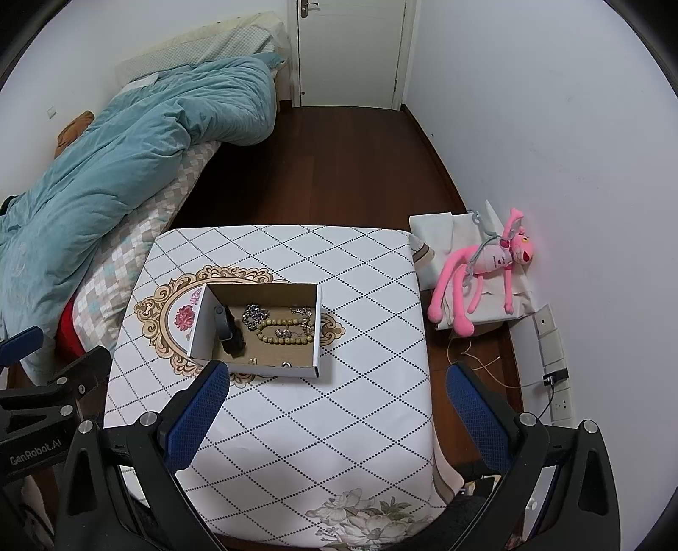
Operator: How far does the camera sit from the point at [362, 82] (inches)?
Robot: The point at [362, 82] sits about 65.2 in away.
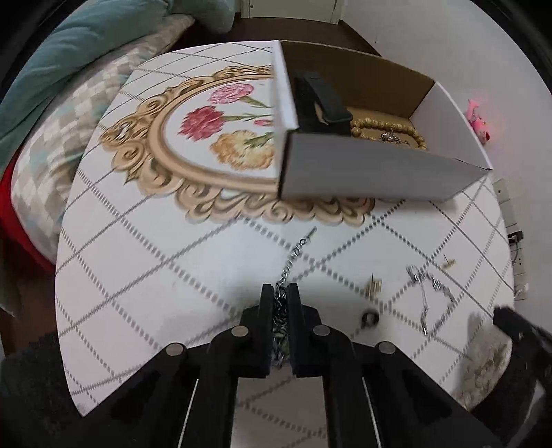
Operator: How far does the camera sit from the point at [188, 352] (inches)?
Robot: The point at [188, 352] sits about 2.4 in away.
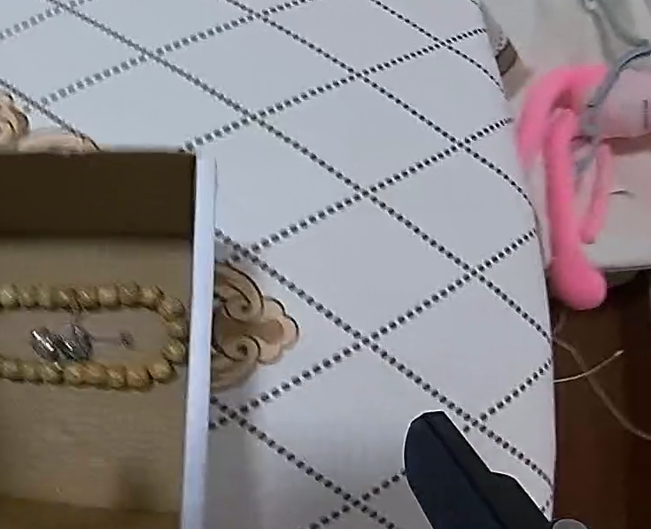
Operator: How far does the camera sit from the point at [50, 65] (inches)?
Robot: The point at [50, 65] sits about 9.4 in away.
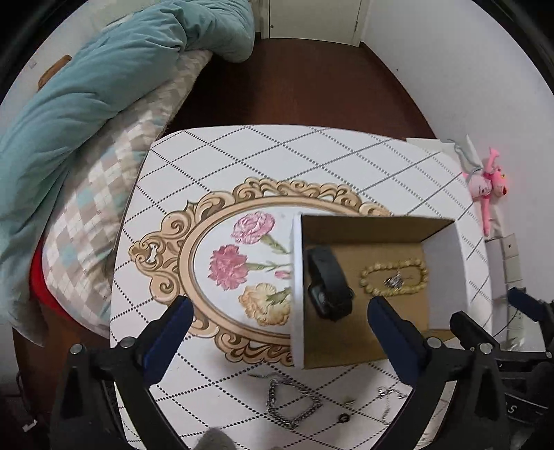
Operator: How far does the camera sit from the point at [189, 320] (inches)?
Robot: The point at [189, 320] sits about 4.0 in away.
